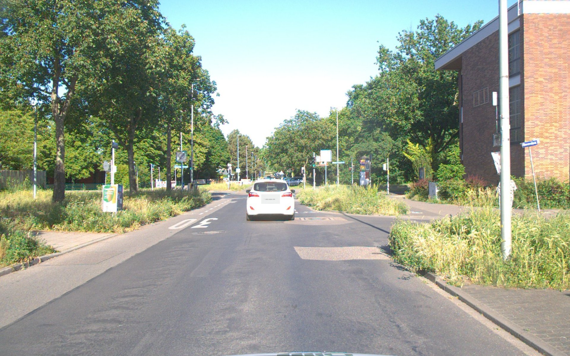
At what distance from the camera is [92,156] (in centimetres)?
7555

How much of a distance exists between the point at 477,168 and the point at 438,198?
6542 millimetres

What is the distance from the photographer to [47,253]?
10.1 metres

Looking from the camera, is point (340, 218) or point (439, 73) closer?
point (340, 218)

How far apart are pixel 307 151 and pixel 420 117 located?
3565 cm

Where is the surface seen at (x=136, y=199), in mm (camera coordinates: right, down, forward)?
(-7011, 1082, 21979)

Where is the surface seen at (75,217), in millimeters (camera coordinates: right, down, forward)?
(-6404, 1216, 14314)

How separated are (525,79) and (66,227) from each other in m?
22.8

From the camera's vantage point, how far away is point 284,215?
17.4 metres

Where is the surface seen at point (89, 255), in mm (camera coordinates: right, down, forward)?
(-4153, 1599, 9962)

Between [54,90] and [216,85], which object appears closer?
[54,90]

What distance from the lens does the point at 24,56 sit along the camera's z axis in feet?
44.2

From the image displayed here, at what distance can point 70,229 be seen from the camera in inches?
559

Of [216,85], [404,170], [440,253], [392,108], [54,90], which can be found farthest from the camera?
[404,170]

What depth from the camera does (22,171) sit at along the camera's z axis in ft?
105

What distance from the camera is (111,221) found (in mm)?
14430

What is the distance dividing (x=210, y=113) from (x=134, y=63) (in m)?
19.9

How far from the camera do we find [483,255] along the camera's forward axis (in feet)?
23.3

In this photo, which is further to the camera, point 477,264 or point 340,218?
point 340,218

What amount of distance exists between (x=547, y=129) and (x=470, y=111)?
23.7 feet

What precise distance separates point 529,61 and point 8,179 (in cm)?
3130

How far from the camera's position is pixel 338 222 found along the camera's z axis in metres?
16.5

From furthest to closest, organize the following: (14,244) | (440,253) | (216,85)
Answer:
(216,85), (14,244), (440,253)
